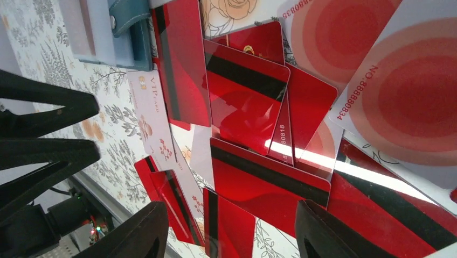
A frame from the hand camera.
- Is it correct to say that the red credit card at <177, 23> sits nearer to the camera than the pale VIP card at <394, 107>? Answer in JSON.
- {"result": "no"}
- If a cloth is pulled across the picture starting from the right edge, which gets covered first: the pale VIP card at <394, 107> or the red credit card at <177, 23>? Answer in JSON.
- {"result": "the pale VIP card"}
- If a grasp were aimed at the exact centre of this view, on which side of the gripper would the card holder at <105, 22> be, left or right? Answer in JSON.
- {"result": "left"}
- With view-space z negative in front of the camera, would the red credit card at <177, 23> or the pale VIP card at <394, 107> have a z of smaller magnitude? Answer the red credit card at <177, 23> or the pale VIP card at <394, 107>. Answer in JSON.
- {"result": "the pale VIP card"}
- If the pale VIP card at <394, 107> were shoved straight toward the red credit card at <177, 23>, which way would it slide in the camera's view, left or right? Answer in JSON.
- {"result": "left"}
